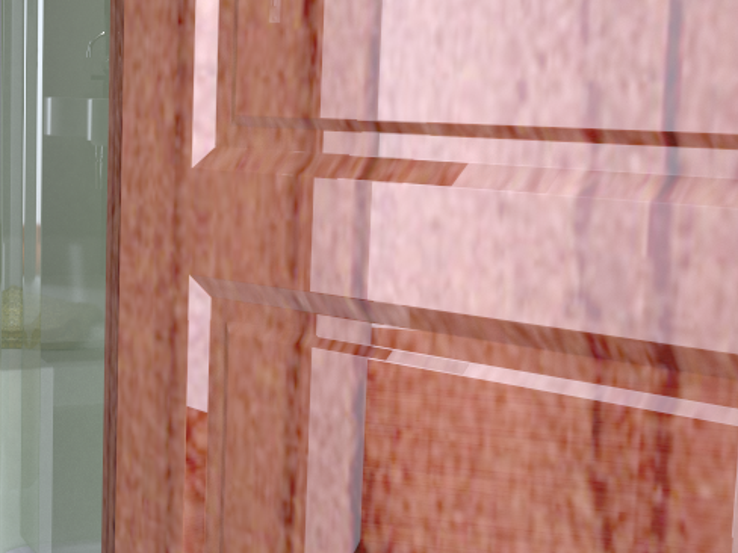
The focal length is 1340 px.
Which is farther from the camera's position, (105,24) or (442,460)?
(105,24)

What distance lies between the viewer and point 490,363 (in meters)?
0.96

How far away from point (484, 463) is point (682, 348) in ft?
0.57

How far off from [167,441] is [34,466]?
93cm

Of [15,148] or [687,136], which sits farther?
[15,148]

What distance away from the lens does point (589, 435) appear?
3.00ft

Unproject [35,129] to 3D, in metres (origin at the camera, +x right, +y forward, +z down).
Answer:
(-0.49, 1.94, -0.22)

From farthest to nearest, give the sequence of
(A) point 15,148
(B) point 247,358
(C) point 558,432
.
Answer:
(A) point 15,148 > (B) point 247,358 > (C) point 558,432

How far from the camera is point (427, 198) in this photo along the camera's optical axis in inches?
38.1

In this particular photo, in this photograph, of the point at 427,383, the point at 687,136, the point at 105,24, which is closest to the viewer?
the point at 687,136

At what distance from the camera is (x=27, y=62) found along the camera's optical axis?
1971mm

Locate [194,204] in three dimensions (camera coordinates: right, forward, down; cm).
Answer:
(-14, 110, -6)

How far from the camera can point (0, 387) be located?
2.04 m

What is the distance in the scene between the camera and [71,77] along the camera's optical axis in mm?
1775

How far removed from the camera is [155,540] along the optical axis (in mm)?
1161

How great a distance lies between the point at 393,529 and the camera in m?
1.01

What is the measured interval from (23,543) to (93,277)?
1.97 ft

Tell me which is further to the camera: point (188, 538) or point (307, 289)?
point (188, 538)

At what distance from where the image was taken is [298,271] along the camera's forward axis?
1.04 meters

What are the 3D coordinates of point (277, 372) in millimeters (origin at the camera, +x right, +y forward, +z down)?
(-73, 1069, 77)

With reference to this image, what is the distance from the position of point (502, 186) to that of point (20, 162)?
1.25 m

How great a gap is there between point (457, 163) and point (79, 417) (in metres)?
0.98

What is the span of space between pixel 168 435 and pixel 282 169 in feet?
0.86
